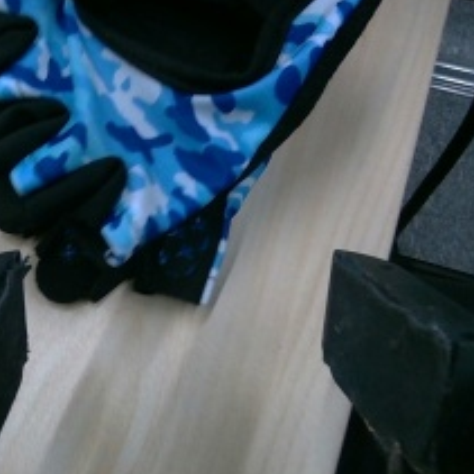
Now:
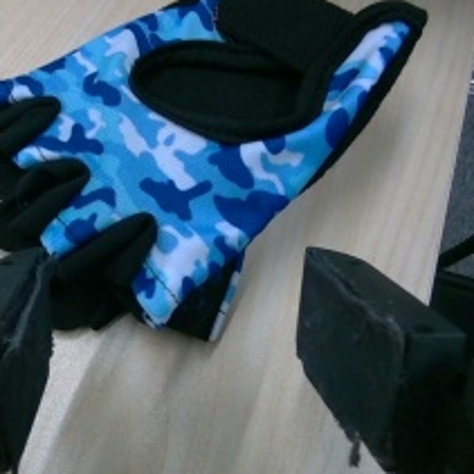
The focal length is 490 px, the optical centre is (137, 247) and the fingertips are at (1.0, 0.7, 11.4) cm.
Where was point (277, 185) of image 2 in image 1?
[231, 142]
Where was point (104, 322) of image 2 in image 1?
[105, 291]
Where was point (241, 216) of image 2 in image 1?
[200, 170]
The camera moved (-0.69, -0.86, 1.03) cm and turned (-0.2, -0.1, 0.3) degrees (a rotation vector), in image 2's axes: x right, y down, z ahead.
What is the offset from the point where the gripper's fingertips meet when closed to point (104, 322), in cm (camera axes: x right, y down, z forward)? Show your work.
Match in image 1: (105, 291)
Lens distortion: small
With the camera's turn undone = (105, 291) rotated by (0.2, 0.1, -0.3) degrees = (106, 289)
Disparity in y = 289 - 322 = -33 px
Pixels from centre = 289 - 247 = 42 px
Depth = (focal length * move down - pixels from centre * move ahead) / disparity = (490 * (-0.86) - 42 * 1.03) / (-33) = (-421.4 - 43.26) / (-33) = -464.66 / (-33) = 14.1 cm
Right of the camera = (x - centre x) * depth / focal length = (104 - 137) * 14.1 / 490 = -0.9 cm
Down from the camera = (y - centre y) * depth / focal length = (322 - 247) * 14.1 / 490 = 2.2 cm
From the fingertips = (right, down, depth) - fingertips = (-0.9, 2.2, 14.1) - (1.0, 0.7, 11.4) = (-1.9, 1.5, 2.7) cm
Between the fingers? no
